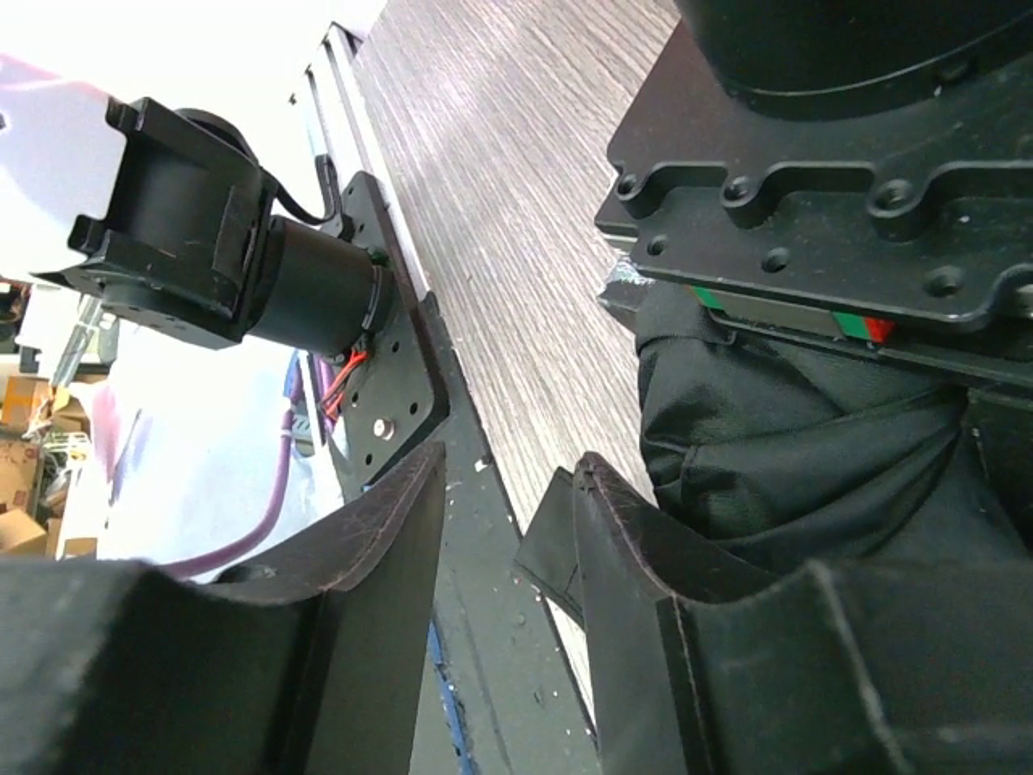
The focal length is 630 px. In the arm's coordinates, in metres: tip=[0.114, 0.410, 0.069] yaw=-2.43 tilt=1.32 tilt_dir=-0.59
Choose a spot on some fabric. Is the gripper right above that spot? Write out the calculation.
Fabric: pixel (794, 452)
Spot straight below the gripper: (665, 496)
Gap right in the picture ≈ 0.067 m
Gap up in the picture ≈ -0.009 m, ignoring height (the point only appears above the landing spot because of the viewpoint)
Picture right, in the arm's axes = (cos(yaw), sin(yaw)) = (cos(-2.43), sin(-2.43)) = (-0.757, -0.653)
Picture up, in the arm's axes = (-sin(yaw), cos(yaw)) = (0.653, -0.757)
Move = gap right * picture right + gap up * picture up = 0.067 * (-0.757, -0.653) + (-0.009) * (0.653, -0.757) = (-0.057, -0.037) m
Goal = tip + move = (0.114, 0.410) + (-0.057, -0.037) = (0.057, 0.373) m
Distance to move = sqrt((-0.057)^2 + (-0.037)^2) = 0.068 m
Lined up (within 0.02 m)? 0.068 >= 0.02, so no
